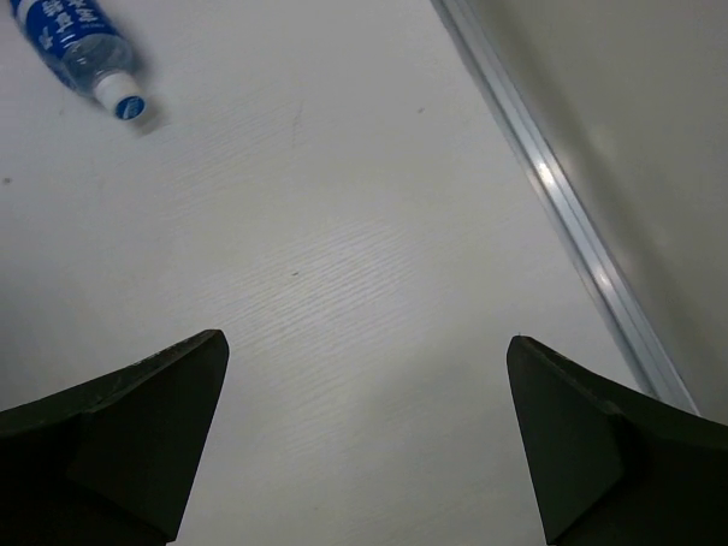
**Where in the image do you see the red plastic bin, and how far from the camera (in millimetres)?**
I can't spot any red plastic bin.

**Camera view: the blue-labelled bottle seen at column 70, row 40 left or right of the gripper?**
That's left.

